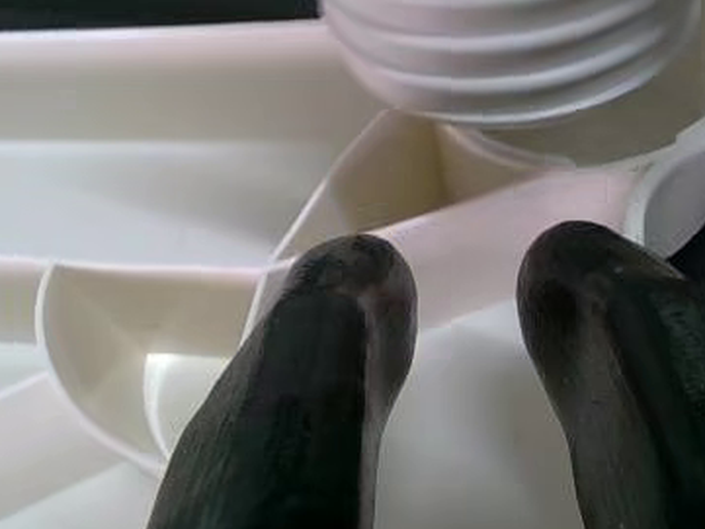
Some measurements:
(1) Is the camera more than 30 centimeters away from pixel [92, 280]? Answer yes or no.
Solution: No
